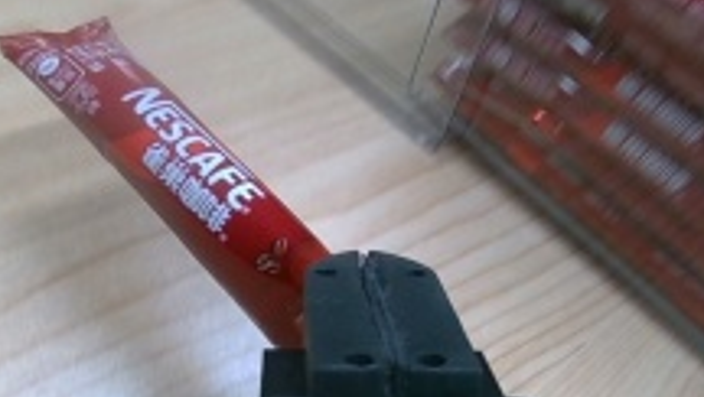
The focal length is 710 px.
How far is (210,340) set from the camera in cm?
15.2

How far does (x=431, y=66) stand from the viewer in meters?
0.212

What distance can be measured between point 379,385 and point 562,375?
0.106m

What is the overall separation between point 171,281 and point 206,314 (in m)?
0.012

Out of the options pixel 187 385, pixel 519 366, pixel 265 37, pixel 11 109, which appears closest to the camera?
pixel 187 385

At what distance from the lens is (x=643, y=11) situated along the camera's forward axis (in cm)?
17.2

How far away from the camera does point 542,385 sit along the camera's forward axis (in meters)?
0.166

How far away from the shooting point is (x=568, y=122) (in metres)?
0.193

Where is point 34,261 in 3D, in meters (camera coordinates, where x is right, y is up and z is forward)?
(-0.073, -0.014, 0.156)

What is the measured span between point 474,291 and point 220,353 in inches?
2.70

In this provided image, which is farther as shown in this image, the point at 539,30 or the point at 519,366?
the point at 539,30

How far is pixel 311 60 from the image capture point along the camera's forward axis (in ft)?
0.792

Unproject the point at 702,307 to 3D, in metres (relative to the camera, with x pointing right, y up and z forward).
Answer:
(0.087, -0.028, 0.182)

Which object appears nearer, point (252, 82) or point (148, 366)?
point (148, 366)

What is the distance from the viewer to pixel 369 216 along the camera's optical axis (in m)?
0.194

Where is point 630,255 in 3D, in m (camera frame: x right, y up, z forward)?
(0.073, -0.016, 0.192)

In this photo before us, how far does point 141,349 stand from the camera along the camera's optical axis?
14.6 centimetres

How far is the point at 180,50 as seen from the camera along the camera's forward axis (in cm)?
22.8

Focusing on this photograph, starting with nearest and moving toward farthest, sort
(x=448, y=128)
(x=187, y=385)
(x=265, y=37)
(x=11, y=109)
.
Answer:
(x=187, y=385), (x=11, y=109), (x=448, y=128), (x=265, y=37)

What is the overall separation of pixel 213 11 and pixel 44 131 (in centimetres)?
8.5

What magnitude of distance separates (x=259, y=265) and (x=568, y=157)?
0.112 meters

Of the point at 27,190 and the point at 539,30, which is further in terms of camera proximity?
the point at 539,30

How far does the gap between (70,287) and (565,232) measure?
5.33 inches
